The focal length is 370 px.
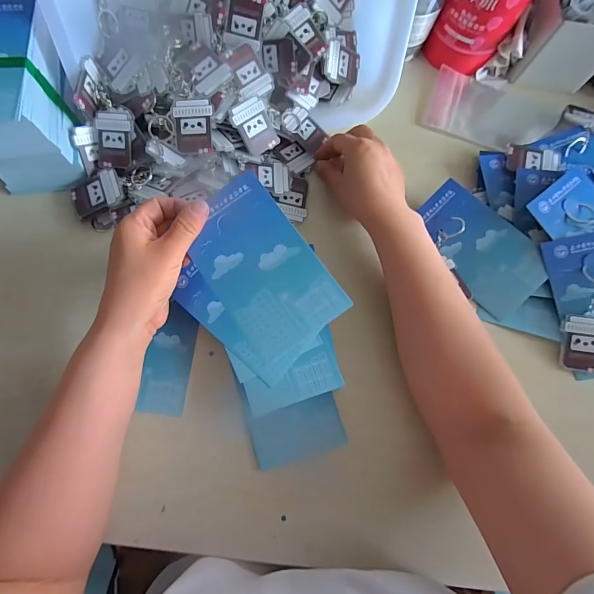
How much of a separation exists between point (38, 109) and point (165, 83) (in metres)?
0.116

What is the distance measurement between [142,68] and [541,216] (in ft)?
1.354

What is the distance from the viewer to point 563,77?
1.593 ft

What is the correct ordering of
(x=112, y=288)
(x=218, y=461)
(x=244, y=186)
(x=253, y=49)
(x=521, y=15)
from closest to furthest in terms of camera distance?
(x=112, y=288)
(x=244, y=186)
(x=218, y=461)
(x=253, y=49)
(x=521, y=15)

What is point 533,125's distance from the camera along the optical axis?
0.547m

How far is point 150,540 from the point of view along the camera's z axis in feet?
0.994

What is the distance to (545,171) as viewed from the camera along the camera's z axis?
406mm

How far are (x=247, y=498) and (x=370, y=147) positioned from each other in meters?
0.332

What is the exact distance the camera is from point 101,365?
24.9 centimetres

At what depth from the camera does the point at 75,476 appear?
24.7 centimetres

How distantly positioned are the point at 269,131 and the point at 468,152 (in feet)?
0.775

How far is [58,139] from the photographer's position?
0.320 metres

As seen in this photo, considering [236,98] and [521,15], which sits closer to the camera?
[236,98]

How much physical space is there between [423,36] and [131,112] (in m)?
0.353

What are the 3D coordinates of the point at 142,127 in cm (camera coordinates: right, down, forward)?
(-15.9, -17.3, 35.5)

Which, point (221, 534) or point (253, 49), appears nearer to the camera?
point (221, 534)

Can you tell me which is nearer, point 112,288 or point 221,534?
point 112,288

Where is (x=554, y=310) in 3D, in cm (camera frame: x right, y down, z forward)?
(24.5, 1.2, 38.5)

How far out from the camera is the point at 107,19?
34.5 centimetres

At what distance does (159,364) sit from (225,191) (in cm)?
17.1

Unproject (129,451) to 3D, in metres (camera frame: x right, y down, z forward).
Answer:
(-0.144, 0.131, 0.313)

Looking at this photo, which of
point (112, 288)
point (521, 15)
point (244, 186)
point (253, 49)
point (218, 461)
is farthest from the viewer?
point (521, 15)

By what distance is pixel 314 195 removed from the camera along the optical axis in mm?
399
